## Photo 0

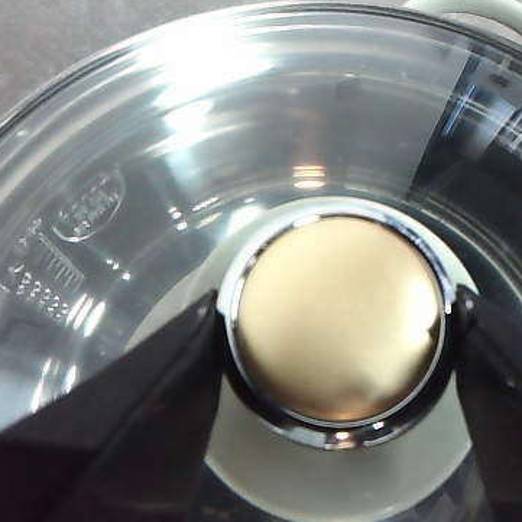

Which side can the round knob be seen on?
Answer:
right
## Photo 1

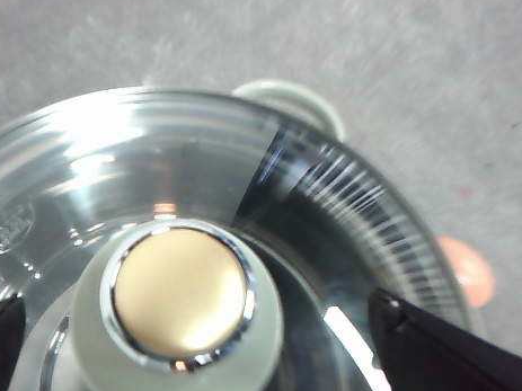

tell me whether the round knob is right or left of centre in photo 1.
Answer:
left
